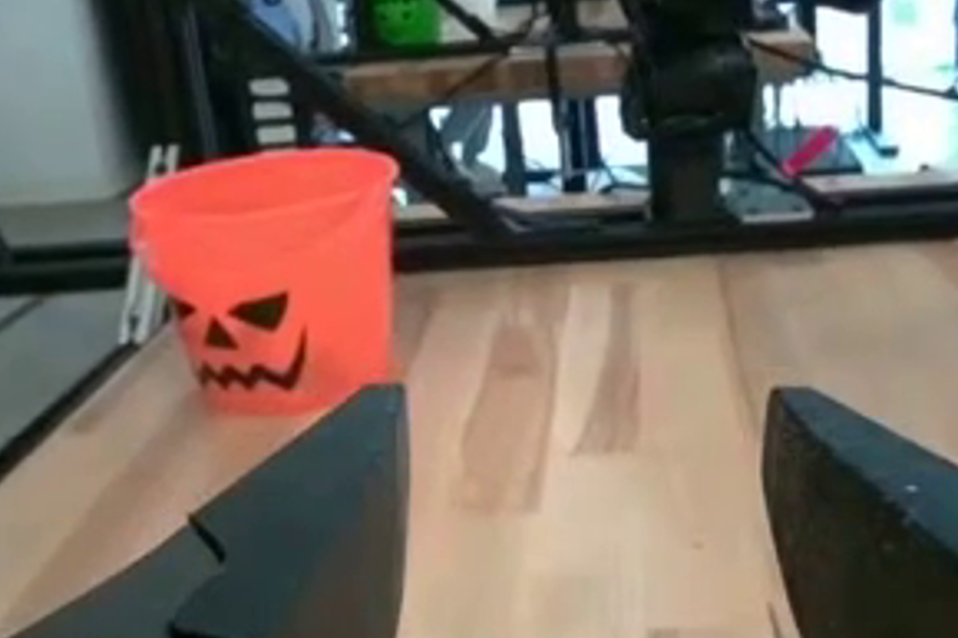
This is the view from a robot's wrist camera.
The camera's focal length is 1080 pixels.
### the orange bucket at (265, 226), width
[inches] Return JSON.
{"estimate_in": 4.9}

